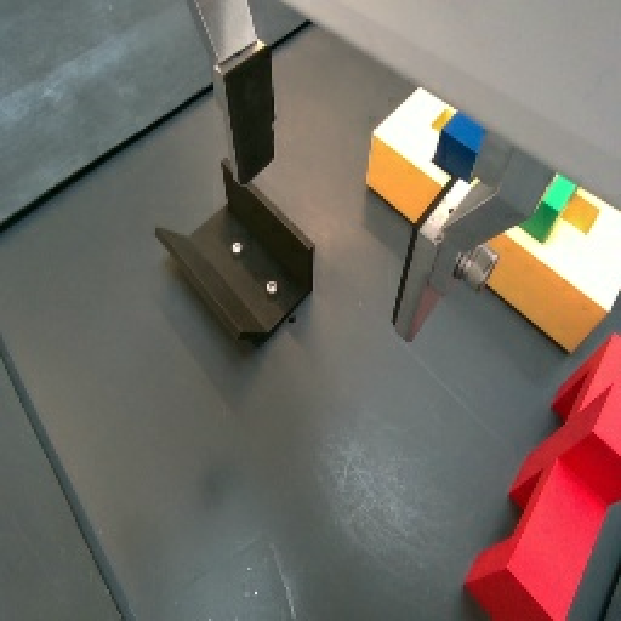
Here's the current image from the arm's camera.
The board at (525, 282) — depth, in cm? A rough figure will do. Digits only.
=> 33
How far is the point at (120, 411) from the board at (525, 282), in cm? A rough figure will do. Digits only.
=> 35
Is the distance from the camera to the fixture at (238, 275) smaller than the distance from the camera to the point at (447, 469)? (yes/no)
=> no
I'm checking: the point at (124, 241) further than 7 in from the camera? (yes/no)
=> yes
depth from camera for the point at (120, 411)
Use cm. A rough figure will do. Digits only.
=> 31
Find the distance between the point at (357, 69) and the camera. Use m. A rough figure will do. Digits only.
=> 0.51
